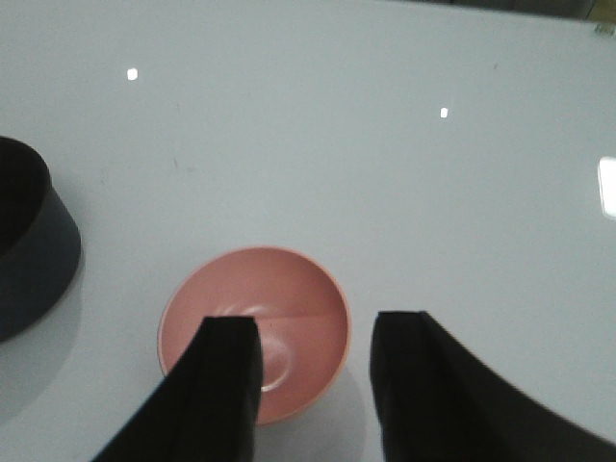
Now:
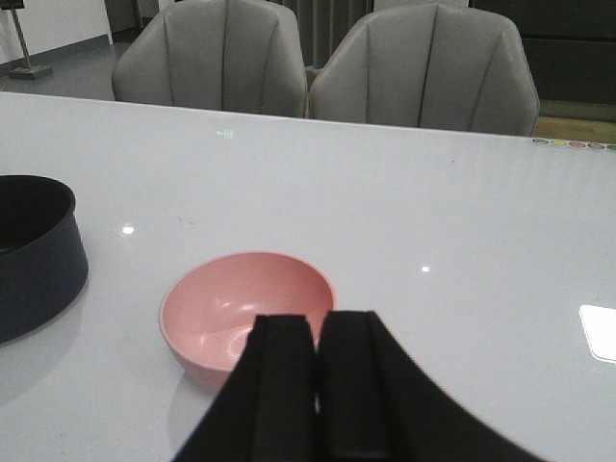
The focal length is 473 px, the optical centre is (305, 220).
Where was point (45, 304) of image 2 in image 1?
[38, 300]
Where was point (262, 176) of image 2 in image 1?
[266, 94]
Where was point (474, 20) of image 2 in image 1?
out of view
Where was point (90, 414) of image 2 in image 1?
[102, 432]
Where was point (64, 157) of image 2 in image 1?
[34, 65]
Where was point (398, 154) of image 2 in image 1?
[428, 56]
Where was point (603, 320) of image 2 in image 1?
out of view
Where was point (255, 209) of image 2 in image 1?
[260, 146]
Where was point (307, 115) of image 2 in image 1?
out of view
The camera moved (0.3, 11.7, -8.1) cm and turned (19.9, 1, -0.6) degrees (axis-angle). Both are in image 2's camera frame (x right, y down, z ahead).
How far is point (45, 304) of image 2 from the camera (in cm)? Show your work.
In image 1: (38, 300)
Lens distortion: small
Corrected for the turn = (38, 300) rotated by (-19.9, -1, 0.6) degrees = (-11, 486)
Parallax in y = 486 - 304 = 182 px
Pixels from centre = 486 - 220 = 266 px
Depth = (focal length * move down - pixels from centre * move ahead) / parallax = (473 * 11.7 - 266 * (-8.1)) / 182 = (5534.1 - (-2154.6)) / 182 = 7688.7 / 182 = 42.2 cm
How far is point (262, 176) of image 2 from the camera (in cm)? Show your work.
In image 1: (266, 94)
Lens distortion: small
Corrected for the turn = (266, 94) rotated by (-19.9, -1, 0.6) degrees = (259, 261)
Parallax in y = 261 - 176 = 85 px
Pixels from centre = 261 - 220 = 41 px
Depth = (focal length * move down - pixels from centre * move ahead) / parallax = (473 * 11.7 - 41 * (-8.1)) / 85 = (5534.1 - (-332.1)) / 85 = 5866.2 / 85 = 69.0 cm
